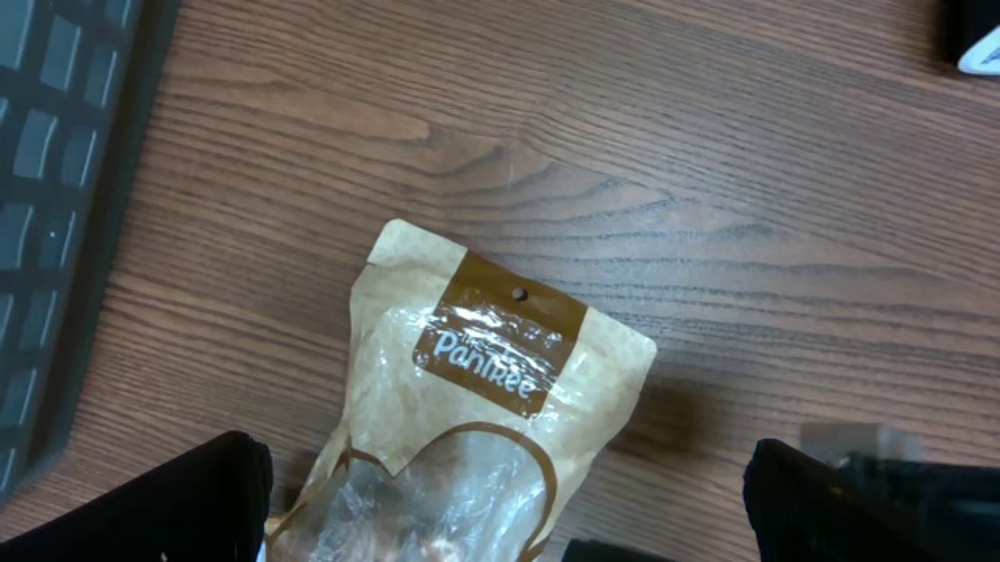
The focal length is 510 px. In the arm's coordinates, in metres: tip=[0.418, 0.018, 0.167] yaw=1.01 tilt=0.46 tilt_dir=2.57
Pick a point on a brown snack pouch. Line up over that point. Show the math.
Brown snack pouch: at (497, 373)
Spot straight below the gripper: (498, 353)
Offset right in the picture ≈ 0.000 m
Offset up in the picture ≈ -0.011 m
Picture right, in the arm's axes = (cos(yaw), sin(yaw)) = (cos(1.01), sin(1.01)) = (0.532, 0.847)
Picture up, in the arm's axes = (-sin(yaw), cos(yaw)) = (-0.847, 0.532)
Move = offset right * picture right + offset up * picture up = 0.000 * (0.532, 0.847) + (-0.011) * (-0.847, 0.532) = (0.009, -0.006) m
New position = tip + move = (0.418, 0.018) + (0.009, -0.006) = (0.427, 0.012) m
Distance to move = sqrt(0.009^2 + (-0.006)^2) = 0.011 m
Lined up before moving (within 0.02 m)? 0.011 < 0.02, so yes
